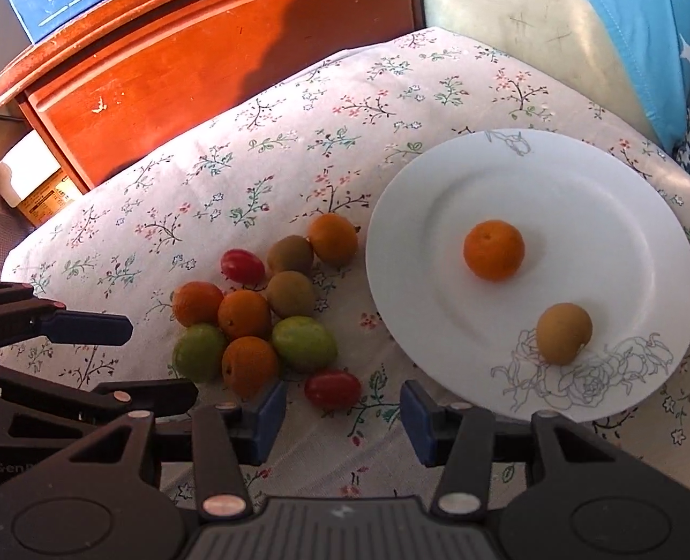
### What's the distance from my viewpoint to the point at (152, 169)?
344 mm

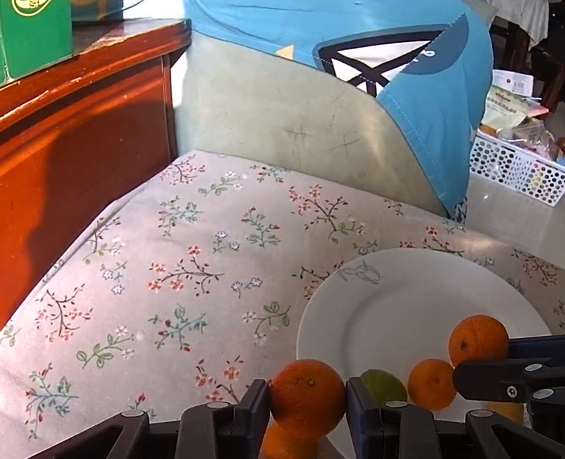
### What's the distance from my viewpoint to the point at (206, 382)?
233 mm

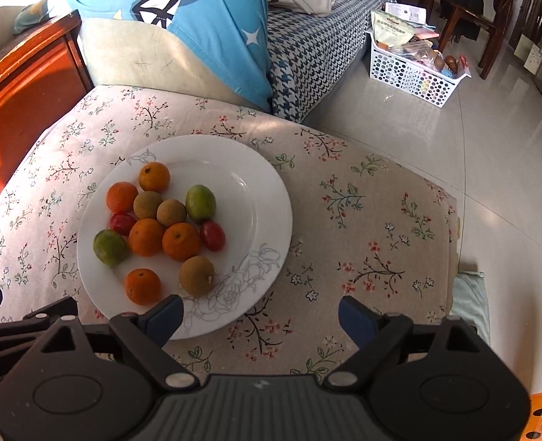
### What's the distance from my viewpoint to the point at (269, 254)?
213 mm

